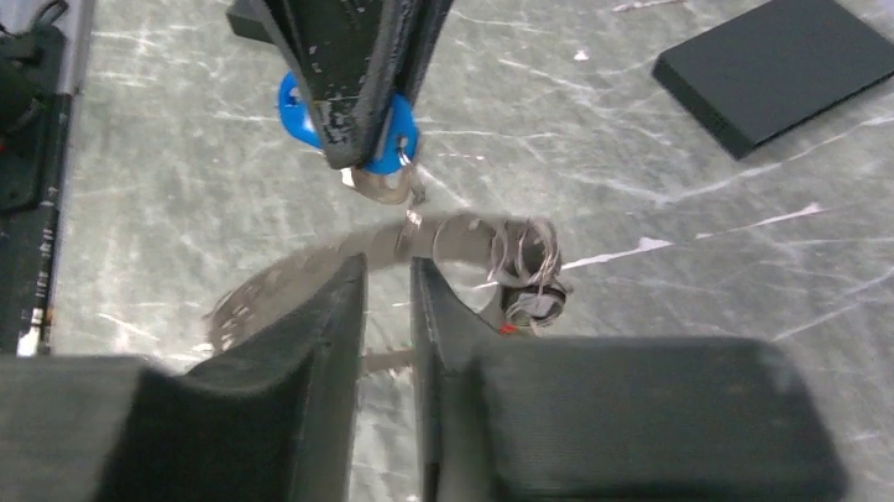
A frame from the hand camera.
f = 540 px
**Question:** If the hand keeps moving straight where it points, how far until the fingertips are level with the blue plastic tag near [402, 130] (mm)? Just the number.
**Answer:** 19

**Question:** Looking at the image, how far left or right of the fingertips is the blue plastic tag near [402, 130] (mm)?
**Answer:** 4 right

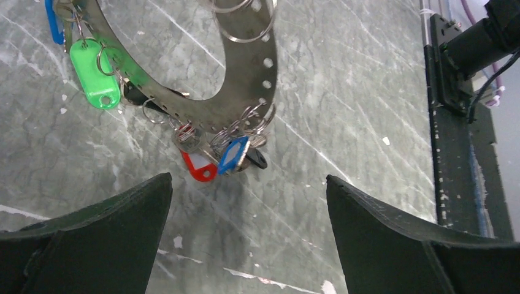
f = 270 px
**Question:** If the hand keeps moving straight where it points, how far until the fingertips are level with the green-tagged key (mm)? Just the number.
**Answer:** 69

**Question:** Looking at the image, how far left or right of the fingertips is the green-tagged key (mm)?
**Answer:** 106 left

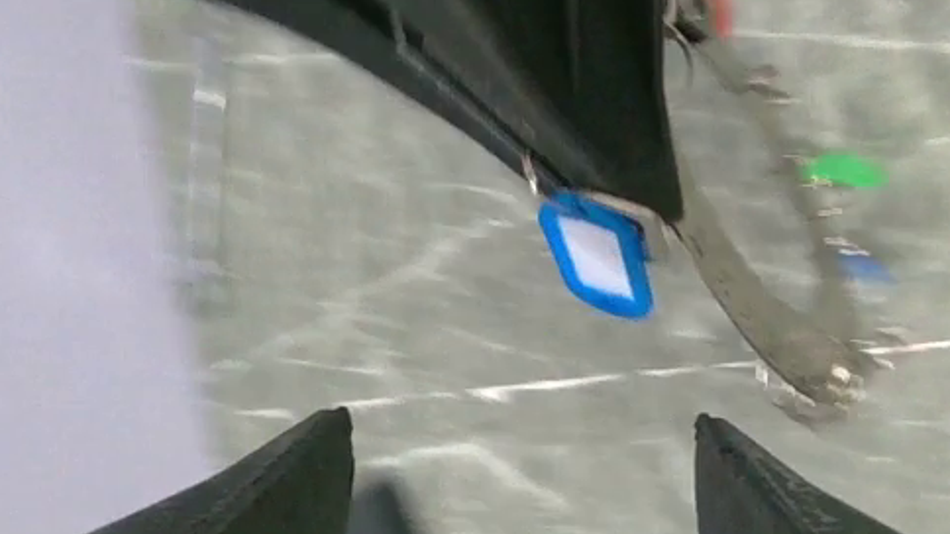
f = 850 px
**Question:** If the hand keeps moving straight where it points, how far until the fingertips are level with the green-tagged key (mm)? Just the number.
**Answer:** 211

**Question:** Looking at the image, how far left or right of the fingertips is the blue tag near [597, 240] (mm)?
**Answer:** 14 right

